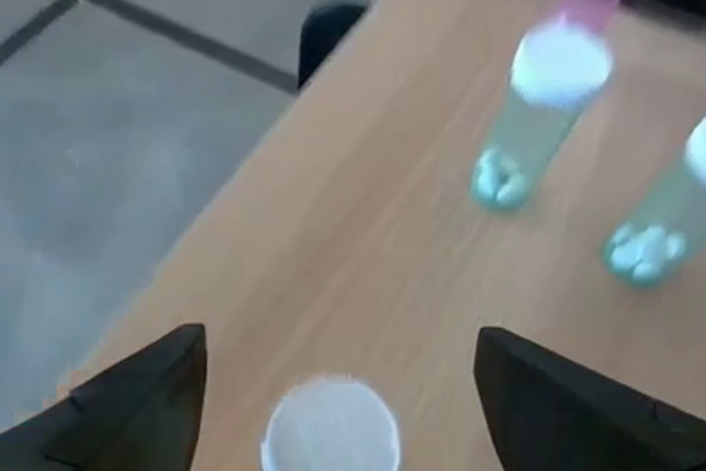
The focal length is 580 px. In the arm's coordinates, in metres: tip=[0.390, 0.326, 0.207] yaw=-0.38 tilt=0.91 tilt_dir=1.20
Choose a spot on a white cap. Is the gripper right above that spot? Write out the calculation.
White cap: pixel (333, 450)
Going straight down, the gripper lands at: (351, 366)
Offset right in the picture ≈ -0.003 m
Offset up in the picture ≈ -0.016 m
Picture right, in the arm's axes = (cos(yaw), sin(yaw)) = (cos(-0.38), sin(-0.38)) = (0.929, -0.371)
Picture up, in the arm's axes = (-sin(yaw), cos(yaw)) = (0.371, 0.929)
Move = offset right * picture right + offset up * picture up = -0.003 * (0.929, -0.371) + (-0.016) * (0.371, 0.929) = (-0.009, -0.014) m
Target = tip + move = (0.390, 0.326) + (-0.009, -0.014) = (0.381, 0.312) m
Length of the move = sqrt((-0.009)^2 + (-0.014)^2) = 0.017 m
Lined up (within 0.02 m)? 0.017 < 0.02, so yes
